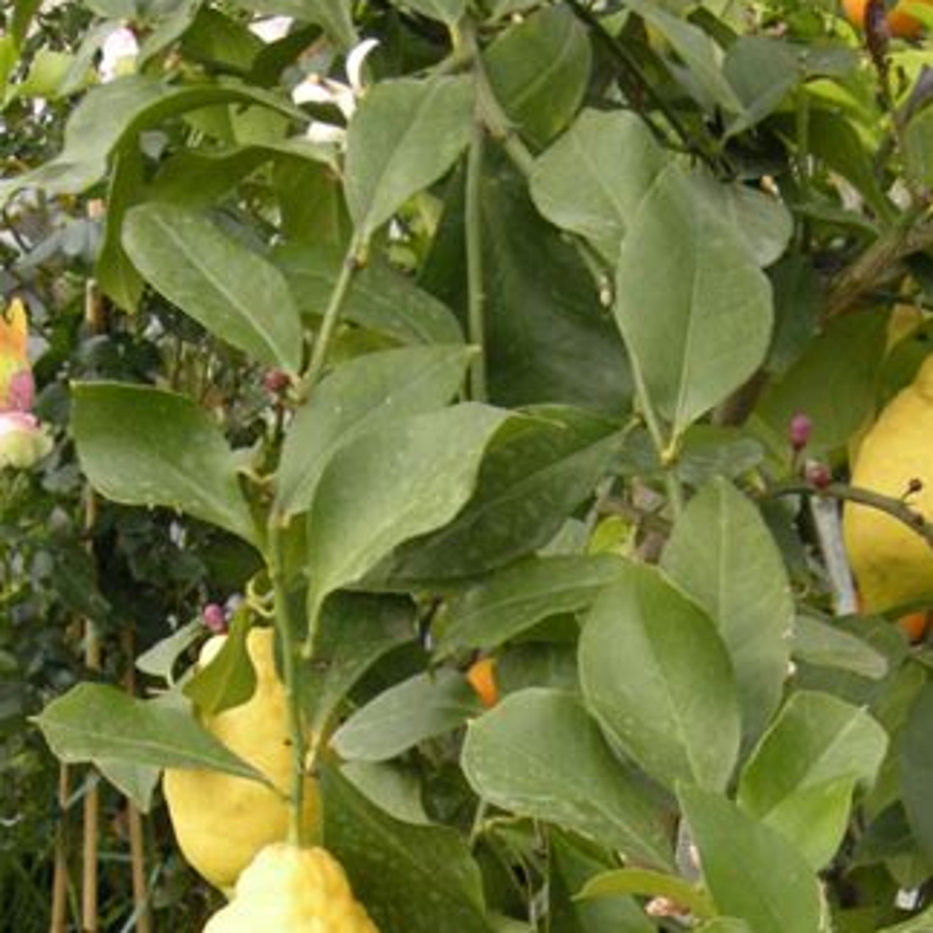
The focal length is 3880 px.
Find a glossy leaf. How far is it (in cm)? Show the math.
Location: (688, 304)
Edges: (671, 166), (700, 414)
Apparent size = sqrt((700 - 671)^2 + (414 - 166)^2) = 250 px
Actual size: about 7.8 cm
Depth = focal length * actual size / apparent size = 3880 * 7.8 / 250 = 121.1 cm
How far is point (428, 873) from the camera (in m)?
1.299
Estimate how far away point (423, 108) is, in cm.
123.3
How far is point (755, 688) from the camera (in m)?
1.208
